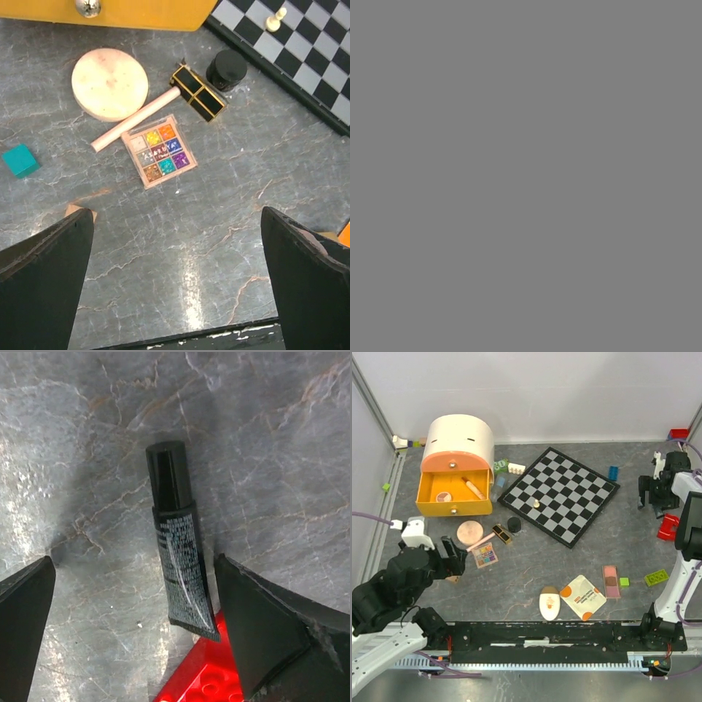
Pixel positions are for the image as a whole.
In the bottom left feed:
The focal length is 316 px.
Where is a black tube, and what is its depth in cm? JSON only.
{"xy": [179, 563], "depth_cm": 13.3}
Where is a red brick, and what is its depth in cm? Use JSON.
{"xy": [198, 673], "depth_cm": 16.1}
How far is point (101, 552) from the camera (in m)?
0.152
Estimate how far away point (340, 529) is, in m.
0.145
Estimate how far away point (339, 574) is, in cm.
15.6
